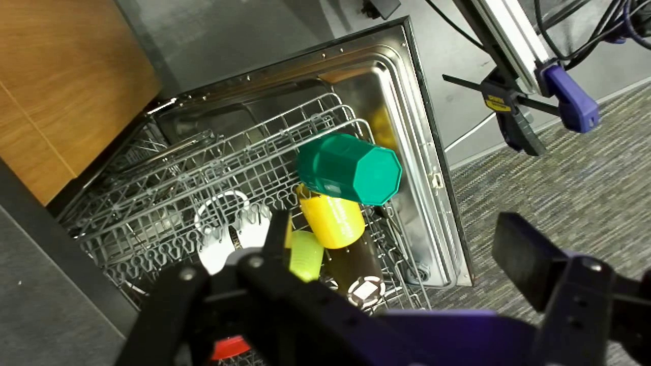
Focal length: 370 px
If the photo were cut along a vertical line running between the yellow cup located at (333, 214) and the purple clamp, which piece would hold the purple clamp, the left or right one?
Right
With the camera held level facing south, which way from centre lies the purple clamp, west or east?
West
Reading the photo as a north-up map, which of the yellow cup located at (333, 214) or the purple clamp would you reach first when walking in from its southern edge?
The yellow cup
